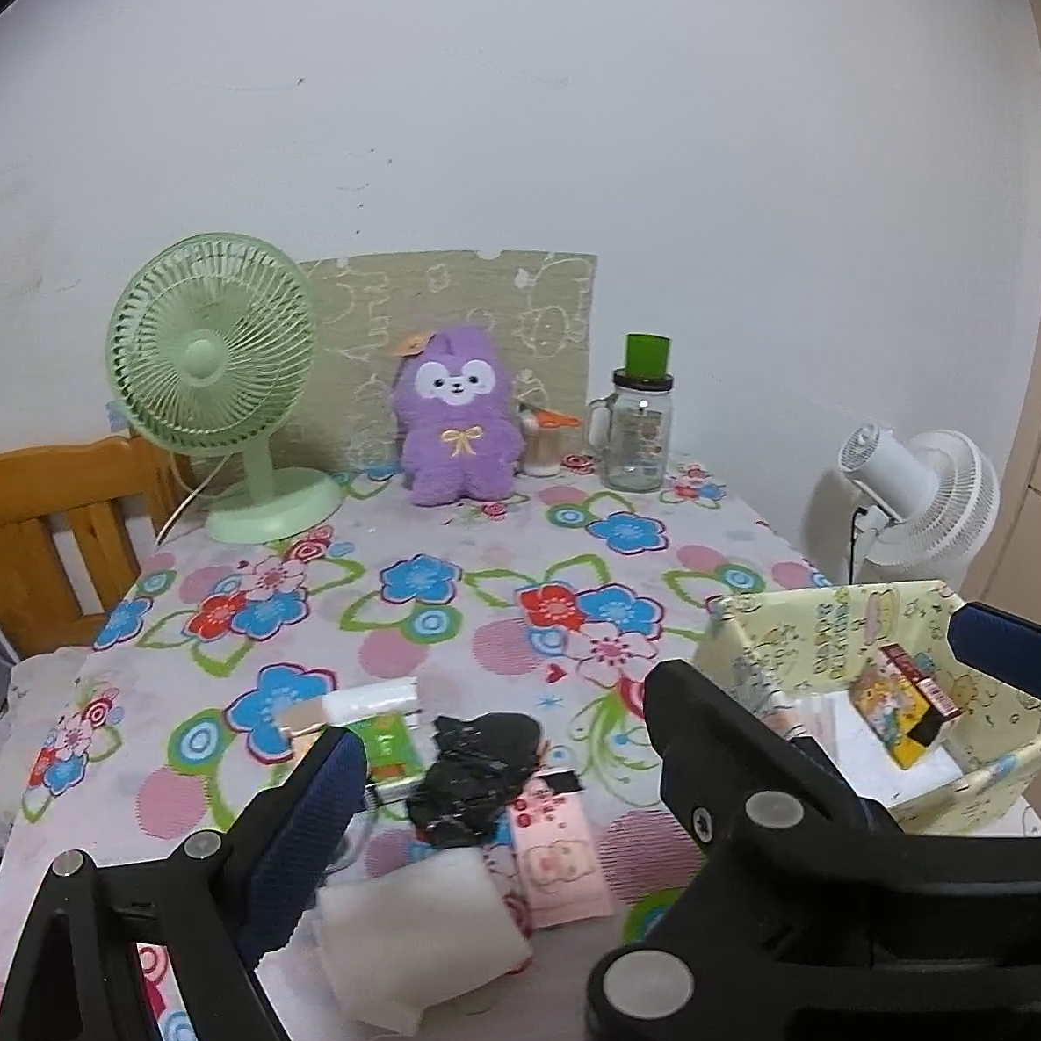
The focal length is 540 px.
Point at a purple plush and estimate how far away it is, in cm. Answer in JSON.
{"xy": [455, 404], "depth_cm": 56.9}
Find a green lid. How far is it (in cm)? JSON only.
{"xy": [646, 352], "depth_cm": 56.9}
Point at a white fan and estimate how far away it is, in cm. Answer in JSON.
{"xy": [934, 491], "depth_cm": 70.8}
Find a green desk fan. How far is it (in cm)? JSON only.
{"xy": [211, 341], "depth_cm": 35.4}
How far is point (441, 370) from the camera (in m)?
0.578
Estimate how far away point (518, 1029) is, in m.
0.178
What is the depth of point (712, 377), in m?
0.743
